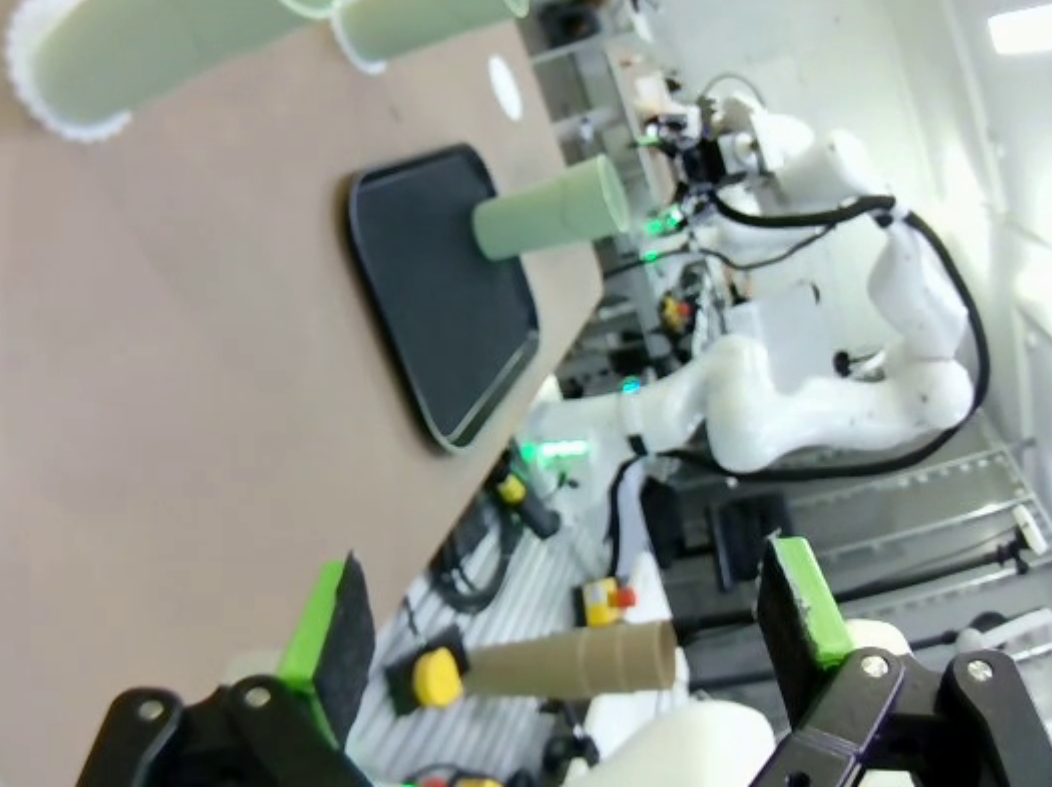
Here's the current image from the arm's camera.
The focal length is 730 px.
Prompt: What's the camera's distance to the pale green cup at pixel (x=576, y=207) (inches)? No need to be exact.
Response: 30 inches

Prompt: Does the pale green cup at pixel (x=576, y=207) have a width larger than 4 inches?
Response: No

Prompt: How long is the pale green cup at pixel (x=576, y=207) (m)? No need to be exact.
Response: 0.17 meters

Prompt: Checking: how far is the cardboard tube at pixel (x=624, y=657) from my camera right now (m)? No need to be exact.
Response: 0.76 meters

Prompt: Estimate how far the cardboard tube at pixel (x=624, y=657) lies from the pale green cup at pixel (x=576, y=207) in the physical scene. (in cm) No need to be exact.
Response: 50 centimeters

